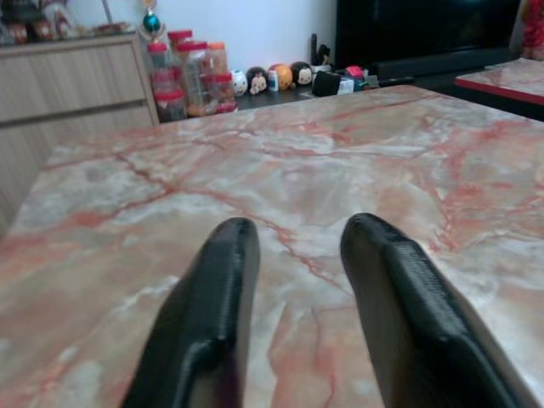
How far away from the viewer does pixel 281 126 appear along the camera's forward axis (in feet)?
2.258

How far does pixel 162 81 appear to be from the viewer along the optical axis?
1169 millimetres

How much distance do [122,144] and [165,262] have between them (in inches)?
15.74

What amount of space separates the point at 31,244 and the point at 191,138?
340 millimetres

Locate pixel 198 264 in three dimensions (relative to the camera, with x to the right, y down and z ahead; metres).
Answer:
(-0.016, 0.013, 0.074)

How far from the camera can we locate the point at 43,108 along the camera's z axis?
2.952ft

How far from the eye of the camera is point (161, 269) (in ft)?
1.118

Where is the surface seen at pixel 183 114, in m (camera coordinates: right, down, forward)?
(-0.319, -0.317, 1.221)

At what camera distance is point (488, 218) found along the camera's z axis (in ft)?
1.238

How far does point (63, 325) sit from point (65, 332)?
0.035ft

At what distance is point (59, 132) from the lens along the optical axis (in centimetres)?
93.8

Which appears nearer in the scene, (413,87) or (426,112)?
(426,112)

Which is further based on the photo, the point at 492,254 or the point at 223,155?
the point at 223,155

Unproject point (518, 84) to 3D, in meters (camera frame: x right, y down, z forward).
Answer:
(0.612, -0.299, 0.860)

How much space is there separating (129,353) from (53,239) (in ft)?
0.707

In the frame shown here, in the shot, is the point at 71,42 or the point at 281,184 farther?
the point at 71,42

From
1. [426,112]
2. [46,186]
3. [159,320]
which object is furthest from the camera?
[426,112]

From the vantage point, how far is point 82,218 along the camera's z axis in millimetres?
438

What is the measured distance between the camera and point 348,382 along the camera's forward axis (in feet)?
0.755

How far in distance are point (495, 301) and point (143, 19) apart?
1442 millimetres

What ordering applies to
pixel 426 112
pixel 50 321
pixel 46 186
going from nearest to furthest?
pixel 50 321
pixel 46 186
pixel 426 112

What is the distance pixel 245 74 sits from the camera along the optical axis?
149.9 cm

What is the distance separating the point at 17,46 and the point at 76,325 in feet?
2.823
